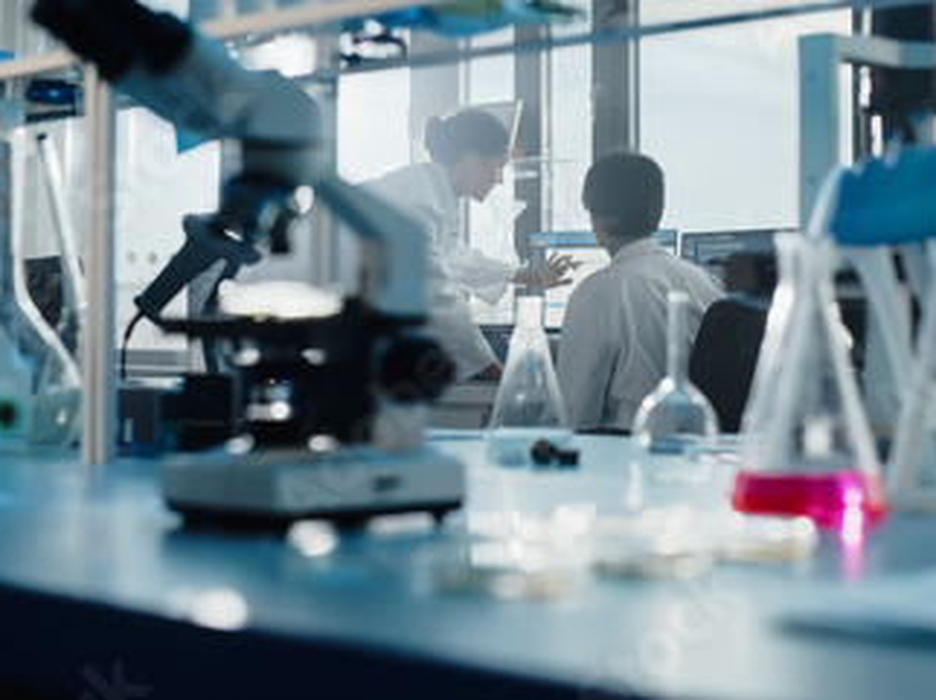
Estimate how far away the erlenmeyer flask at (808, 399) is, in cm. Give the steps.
Edges: (822, 241), (771, 515)
Physical span ≈ 20.0 cm
Span in pixels = √((822 - 771)² + (515 - 241)²) = 279 px
Focal length ≈ 1470 px
Distance from the camera = focal length × physical span / span in pixels = 1470 × 20.0 / 279 = 105.4 cm
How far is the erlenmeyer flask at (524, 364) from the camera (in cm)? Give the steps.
Edges: (524, 296), (527, 429)
Physical span ≈ 15.5 cm
Span in pixels = √((527 - 524)² + (429 - 296)²) = 133 px
Distance from the camera = focal length × physical span / span in pixels = 1470 × 15.5 / 133 = 171.3 cm
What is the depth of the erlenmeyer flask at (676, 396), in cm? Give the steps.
Edges: (670, 292), (699, 447)
Physical span ≈ 18.6 cm
Span in pixels = √((699 - 670)² + (447 - 292)²) = 158 px
Distance from the camera = focal length × physical span / span in pixels = 1470 × 18.6 / 158 = 173.1 cm
